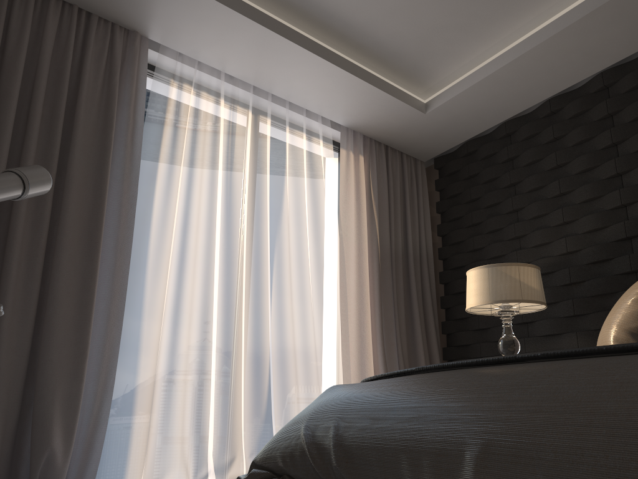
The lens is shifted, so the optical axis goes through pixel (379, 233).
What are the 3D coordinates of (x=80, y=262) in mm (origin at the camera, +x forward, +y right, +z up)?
(2533, -1380, -130)

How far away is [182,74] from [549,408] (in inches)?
118

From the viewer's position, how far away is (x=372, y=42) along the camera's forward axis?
3470 mm

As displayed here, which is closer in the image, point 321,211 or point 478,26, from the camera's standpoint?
point 478,26

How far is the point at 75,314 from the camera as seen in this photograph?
8.02 feet

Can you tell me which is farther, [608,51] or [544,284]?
[544,284]

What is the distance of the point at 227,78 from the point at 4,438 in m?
2.32

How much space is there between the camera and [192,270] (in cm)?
303

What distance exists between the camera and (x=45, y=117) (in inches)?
104

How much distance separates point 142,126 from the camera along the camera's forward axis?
2976mm

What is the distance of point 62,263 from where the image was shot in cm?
245

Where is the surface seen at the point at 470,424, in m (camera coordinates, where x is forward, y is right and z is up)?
(1.05, 0.17, -0.36)

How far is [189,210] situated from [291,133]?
40.5 inches

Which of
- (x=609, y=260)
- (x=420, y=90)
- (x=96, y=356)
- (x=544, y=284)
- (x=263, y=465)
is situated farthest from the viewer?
(x=420, y=90)

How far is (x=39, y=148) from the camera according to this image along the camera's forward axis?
258cm

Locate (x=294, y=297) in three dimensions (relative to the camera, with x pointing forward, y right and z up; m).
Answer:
(3.55, -0.55, -0.41)

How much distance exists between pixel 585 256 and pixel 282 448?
7.97ft

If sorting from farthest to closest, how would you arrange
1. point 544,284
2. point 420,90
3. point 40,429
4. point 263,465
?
point 420,90 → point 544,284 → point 40,429 → point 263,465

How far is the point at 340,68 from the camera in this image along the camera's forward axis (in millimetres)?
3427

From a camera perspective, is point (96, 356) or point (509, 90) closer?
point (96, 356)

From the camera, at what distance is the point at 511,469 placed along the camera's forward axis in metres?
0.93

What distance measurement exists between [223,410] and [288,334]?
59cm

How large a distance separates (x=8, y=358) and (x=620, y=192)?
3.19 meters
